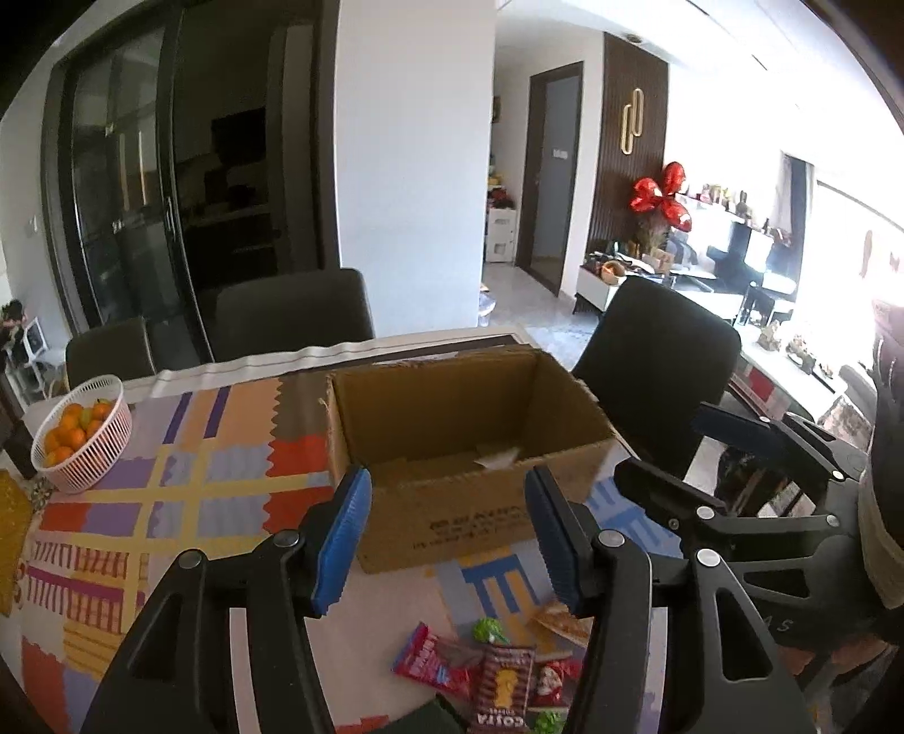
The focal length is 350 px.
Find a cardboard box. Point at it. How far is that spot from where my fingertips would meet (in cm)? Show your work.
Where the fingertips would meet: pixel (446, 474), depth ≈ 13.1 cm
Cardboard box: pixel (422, 424), depth ≈ 39.0 cm
Forward = object depth - fingertip depth = 39.0 - 13.1 = 25.9 cm
Right of the fingertips ≈ -2.8 cm
Down from the fingertips ≈ 1.1 cm
Distance = sqrt(forward^2 + right^2 + down^2) = sqrt(25.9^2 + (-2.8)^2 + 1.1^2) = 26.1 cm
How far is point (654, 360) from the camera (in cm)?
70.7
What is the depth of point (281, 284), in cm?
69.7
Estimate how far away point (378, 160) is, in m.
1.07
